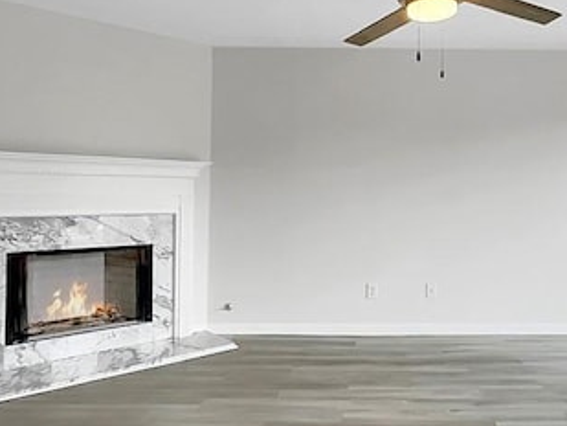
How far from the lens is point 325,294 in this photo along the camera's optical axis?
5.48m

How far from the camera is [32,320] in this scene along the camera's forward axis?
15.6ft

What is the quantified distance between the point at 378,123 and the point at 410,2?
9.44ft

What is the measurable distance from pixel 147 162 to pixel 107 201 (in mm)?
422

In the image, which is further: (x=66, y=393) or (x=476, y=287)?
(x=476, y=287)

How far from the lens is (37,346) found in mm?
4679

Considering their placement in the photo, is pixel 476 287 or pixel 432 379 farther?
pixel 476 287

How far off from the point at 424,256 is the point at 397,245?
0.27 metres

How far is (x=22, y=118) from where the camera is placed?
4667 millimetres

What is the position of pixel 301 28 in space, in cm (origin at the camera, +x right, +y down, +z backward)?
(16, -144, -479)

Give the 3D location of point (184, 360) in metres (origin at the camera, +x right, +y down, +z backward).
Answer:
(-0.71, 1.11, -4.76)

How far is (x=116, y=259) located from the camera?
17.0 ft

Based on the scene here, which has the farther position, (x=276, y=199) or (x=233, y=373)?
(x=276, y=199)

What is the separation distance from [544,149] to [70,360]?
13.7ft

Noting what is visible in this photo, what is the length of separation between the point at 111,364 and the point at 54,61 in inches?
87.8

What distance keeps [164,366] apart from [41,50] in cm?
243

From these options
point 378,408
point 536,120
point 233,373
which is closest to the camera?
point 378,408

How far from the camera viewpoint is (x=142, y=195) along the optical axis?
16.9 feet

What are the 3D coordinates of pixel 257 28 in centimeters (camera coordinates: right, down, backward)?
(-18, -145, -488)

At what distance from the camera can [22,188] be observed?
4.58 metres

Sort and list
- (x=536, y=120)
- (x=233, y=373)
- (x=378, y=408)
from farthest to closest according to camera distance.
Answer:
(x=536, y=120) → (x=233, y=373) → (x=378, y=408)

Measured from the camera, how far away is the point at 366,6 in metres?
4.15

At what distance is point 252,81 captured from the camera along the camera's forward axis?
5.57 meters
